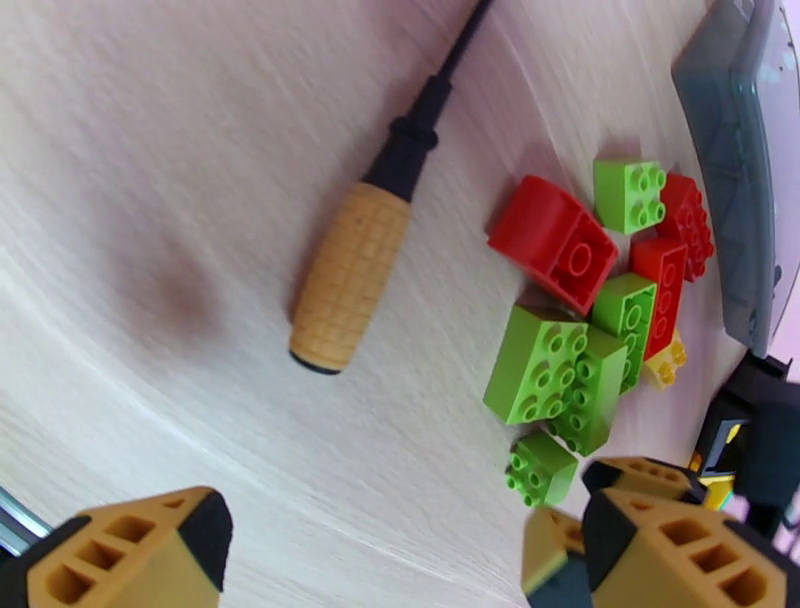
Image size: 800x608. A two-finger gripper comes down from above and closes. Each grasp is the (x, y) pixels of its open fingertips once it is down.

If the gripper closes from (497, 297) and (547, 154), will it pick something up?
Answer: Yes

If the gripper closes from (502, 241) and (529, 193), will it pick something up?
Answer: No

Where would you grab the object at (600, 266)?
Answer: [[509, 294], [562, 179]]

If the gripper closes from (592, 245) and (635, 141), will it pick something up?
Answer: No

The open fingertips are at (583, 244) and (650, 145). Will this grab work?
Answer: No

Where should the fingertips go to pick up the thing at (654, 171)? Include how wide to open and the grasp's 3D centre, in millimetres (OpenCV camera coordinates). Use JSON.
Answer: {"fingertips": [[619, 125], [619, 250]], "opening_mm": 62, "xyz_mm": [103, -58, 172]}

